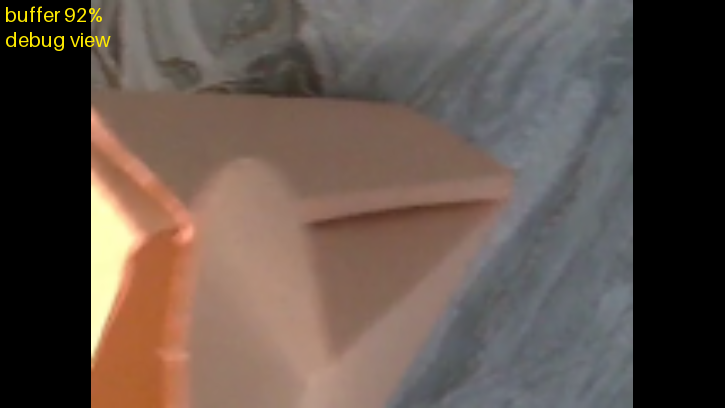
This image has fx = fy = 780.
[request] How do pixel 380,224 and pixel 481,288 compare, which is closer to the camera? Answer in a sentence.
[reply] Weighing pixel 380,224 against pixel 481,288 for camera distance, the nearer is pixel 380,224.
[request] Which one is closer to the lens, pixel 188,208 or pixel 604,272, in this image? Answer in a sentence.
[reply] Comparing how far pixel 188,208 and pixel 604,272 are from the camera, the nearer is pixel 188,208.
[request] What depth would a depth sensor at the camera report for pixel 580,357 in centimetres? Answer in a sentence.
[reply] In camera coordinates, pixel 580,357 has a depth of 44.9 centimeters.
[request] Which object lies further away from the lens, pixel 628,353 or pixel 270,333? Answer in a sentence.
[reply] From the camera's viewpoint, the farther of pixel 628,353 and pixel 270,333 is pixel 628,353.
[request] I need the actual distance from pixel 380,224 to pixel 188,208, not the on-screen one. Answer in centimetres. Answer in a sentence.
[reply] A straight line from pixel 380,224 to pixel 188,208 would be 5.7 centimeters long.
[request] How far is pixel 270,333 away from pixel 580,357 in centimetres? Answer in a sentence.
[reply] Measured in 3D, the distance from pixel 270,333 to pixel 580,357 is 37.6 centimeters.
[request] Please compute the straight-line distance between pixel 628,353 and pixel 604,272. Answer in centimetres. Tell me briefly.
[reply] Straight-line distance, pixel 628,353 to pixel 604,272: 14.9 centimeters.
